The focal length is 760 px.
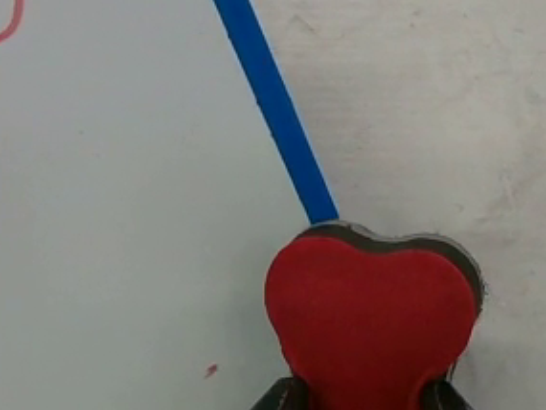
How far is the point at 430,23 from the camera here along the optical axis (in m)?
0.25

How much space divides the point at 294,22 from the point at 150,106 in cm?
12.6

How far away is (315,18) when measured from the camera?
25.5 cm

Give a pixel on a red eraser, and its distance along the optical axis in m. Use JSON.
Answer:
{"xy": [366, 324], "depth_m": 0.132}

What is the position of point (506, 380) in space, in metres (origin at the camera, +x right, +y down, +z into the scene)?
(0.066, 0.050, 0.205)

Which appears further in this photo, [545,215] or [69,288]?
[545,215]

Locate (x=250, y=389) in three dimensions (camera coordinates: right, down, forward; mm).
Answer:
(-5, 38, 155)

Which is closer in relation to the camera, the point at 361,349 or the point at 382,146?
the point at 361,349

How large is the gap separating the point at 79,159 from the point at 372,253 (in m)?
0.05

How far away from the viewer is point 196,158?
0.468ft

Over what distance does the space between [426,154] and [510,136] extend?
27 millimetres

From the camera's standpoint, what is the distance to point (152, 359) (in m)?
0.15

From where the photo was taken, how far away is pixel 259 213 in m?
0.15

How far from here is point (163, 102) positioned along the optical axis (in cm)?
14.0

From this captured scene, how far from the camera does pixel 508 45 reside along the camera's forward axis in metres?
0.24

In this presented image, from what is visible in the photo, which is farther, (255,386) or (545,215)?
(545,215)

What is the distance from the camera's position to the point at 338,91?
244mm

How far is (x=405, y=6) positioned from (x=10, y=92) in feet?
0.50
